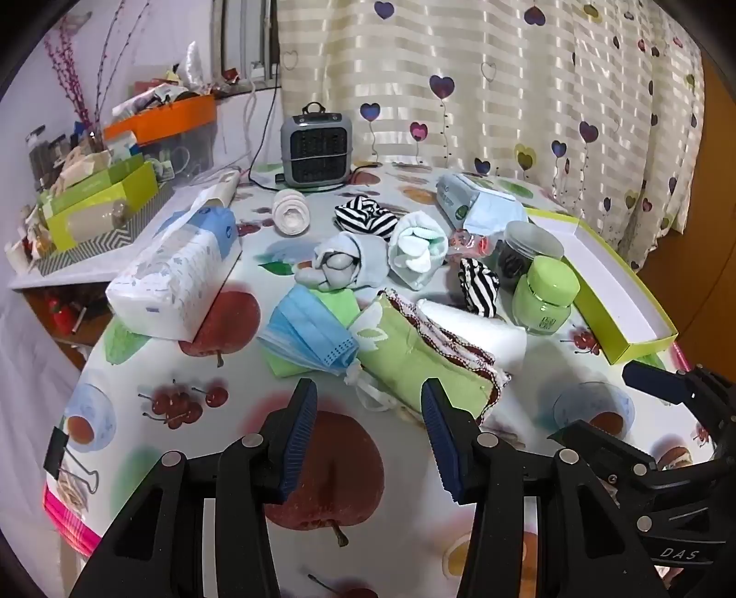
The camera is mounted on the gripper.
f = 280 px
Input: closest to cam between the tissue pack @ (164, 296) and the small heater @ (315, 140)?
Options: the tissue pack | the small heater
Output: the tissue pack
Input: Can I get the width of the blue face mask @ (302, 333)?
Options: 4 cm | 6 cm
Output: 4 cm
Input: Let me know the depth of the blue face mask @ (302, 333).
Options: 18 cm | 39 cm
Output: 18 cm
